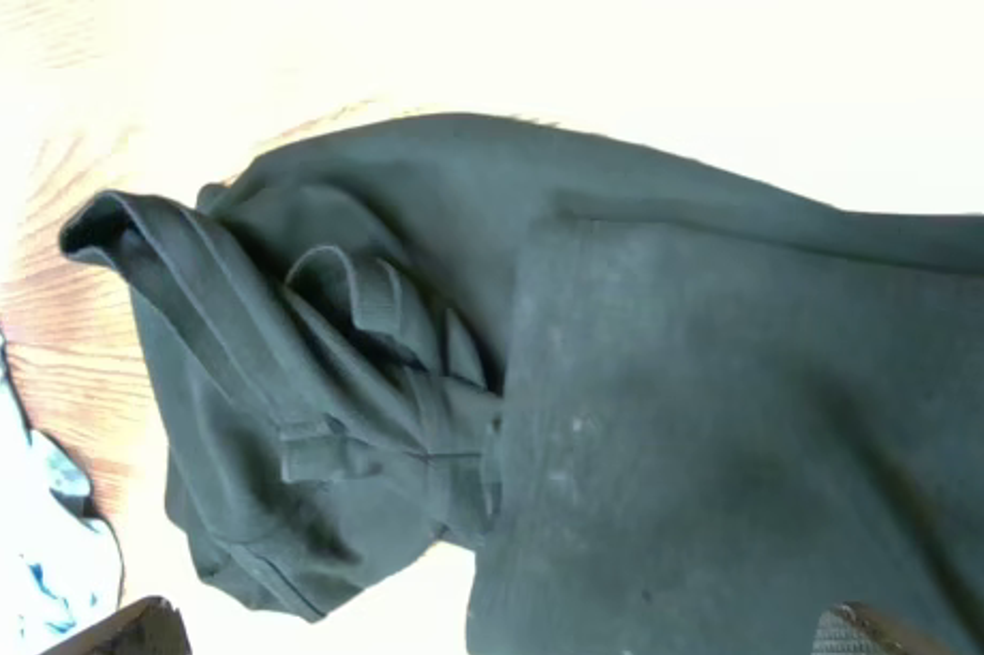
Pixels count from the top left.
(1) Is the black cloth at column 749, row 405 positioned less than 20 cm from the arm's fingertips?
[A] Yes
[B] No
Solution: A
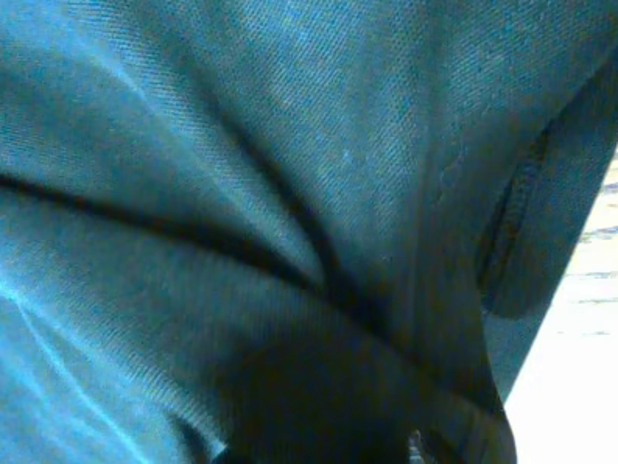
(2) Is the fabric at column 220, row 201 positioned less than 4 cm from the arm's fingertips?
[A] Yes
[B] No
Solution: B
